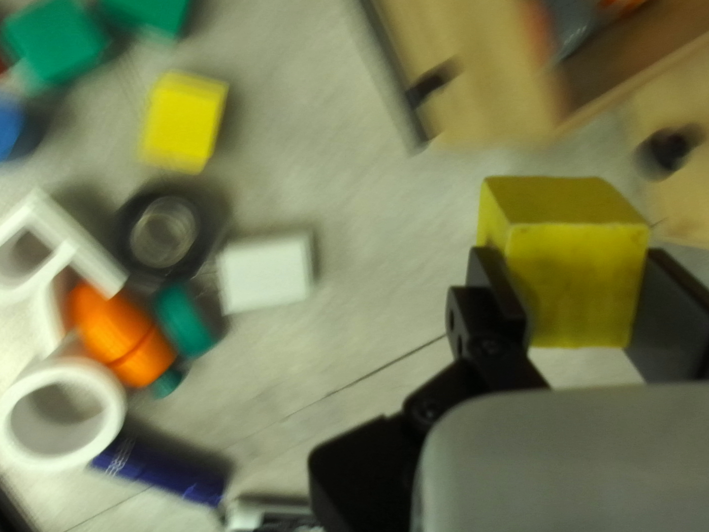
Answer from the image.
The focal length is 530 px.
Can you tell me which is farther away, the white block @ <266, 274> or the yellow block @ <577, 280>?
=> Between the yellow block @ <577, 280> and the white block @ <266, 274>, the one that lies farther from the camera is the white block.
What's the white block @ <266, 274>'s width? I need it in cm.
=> From the image, the width of the white block @ <266, 274> is estimated at 6.1cm.
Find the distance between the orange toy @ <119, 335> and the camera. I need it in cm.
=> Measured from the camera, the orange toy @ <119, 335> is 30.5cm away.
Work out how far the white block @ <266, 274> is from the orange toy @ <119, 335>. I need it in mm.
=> A straight line from the white block @ <266, 274> to the orange toy @ <119, 335> would be 92mm long.
